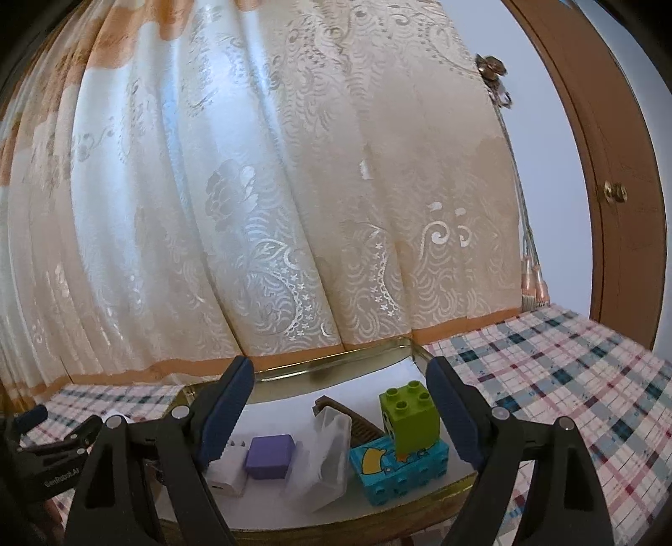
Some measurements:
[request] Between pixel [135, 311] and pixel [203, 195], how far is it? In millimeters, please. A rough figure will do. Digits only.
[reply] 254
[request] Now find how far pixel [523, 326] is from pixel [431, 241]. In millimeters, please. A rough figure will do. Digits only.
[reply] 204
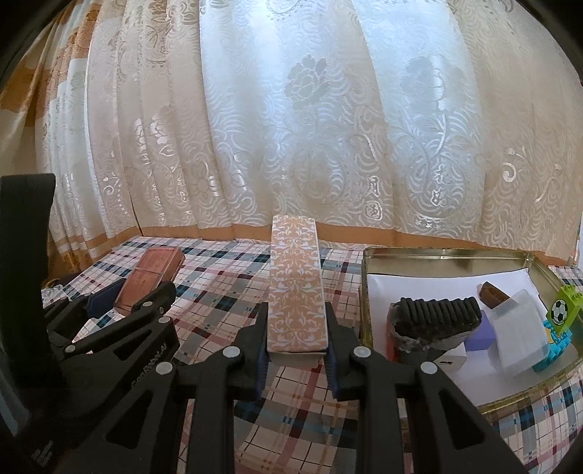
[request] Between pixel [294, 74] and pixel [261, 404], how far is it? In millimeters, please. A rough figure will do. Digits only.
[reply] 403
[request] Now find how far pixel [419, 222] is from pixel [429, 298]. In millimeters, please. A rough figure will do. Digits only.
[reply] 130
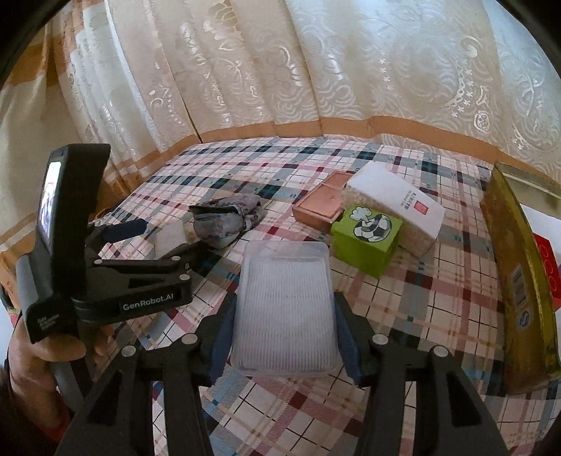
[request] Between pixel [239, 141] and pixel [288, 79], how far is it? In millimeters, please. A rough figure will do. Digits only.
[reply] 175
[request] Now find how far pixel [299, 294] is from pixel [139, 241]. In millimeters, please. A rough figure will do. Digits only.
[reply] 240
